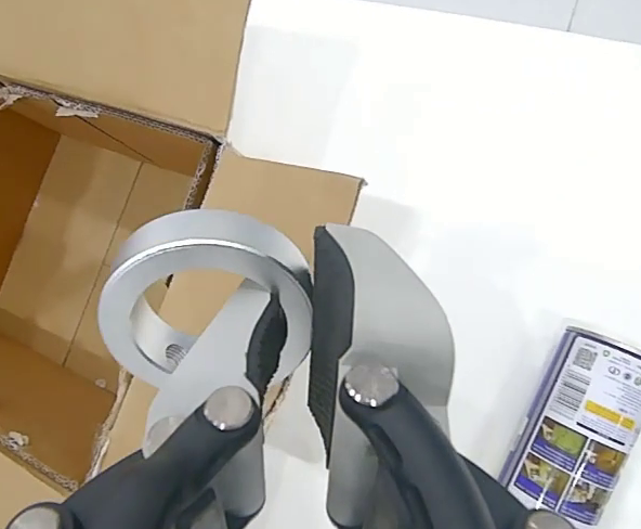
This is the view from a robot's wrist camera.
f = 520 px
Question: How far away does the can at (586, 428) sit from the point where this was shot? Report lengths in centimeters.
Answer: 32.5

Question: In three-dimensional space, how far apart are point (388, 195) and the can at (586, 428)? Report lengths in centimeters.
Answer: 22.3

Question: Estimate the camera's range to point (159, 234). Report lengths in centimeters.
Answer: 12.1

Question: how far between point (423, 227) and point (616, 21)
Report lengths in centimeters.
Answer: 83.1

Question: In terms of distance from the camera, does point (326, 125) exceed point (212, 115)? Yes or no?
Answer: Yes.

Question: Can you tell me which is farther away, point (423, 227) or point (616, 21)?
Answer: point (616, 21)

Question: Would you say point (141, 411) or point (388, 195) is farther from the camera?
Answer: point (388, 195)

